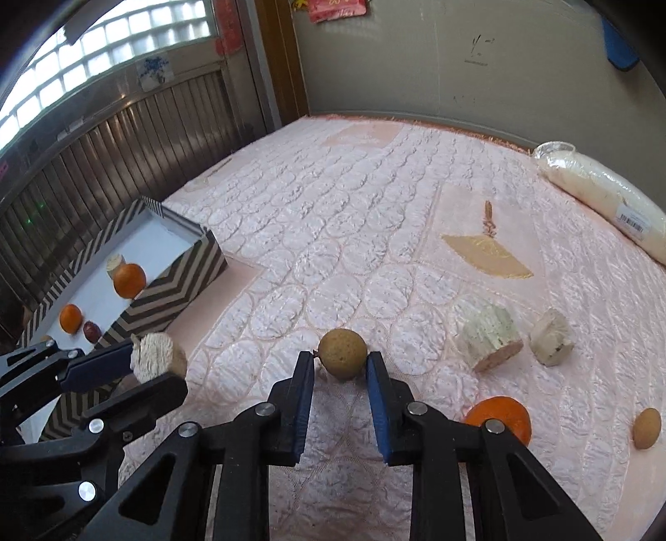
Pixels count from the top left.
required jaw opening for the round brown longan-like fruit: 0.025 meters.
